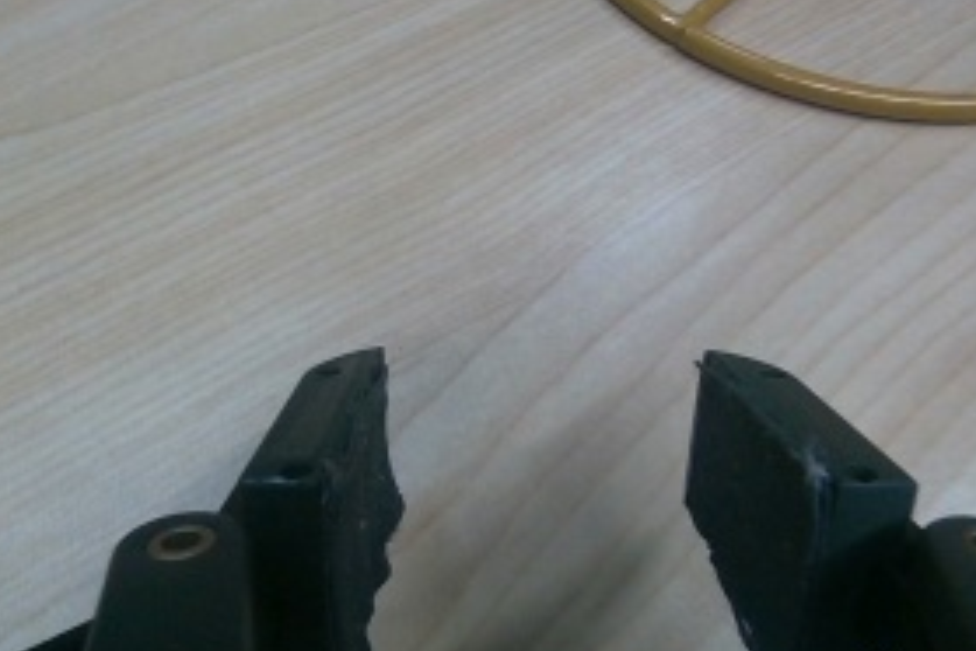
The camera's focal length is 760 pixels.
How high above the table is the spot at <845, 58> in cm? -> 0.0
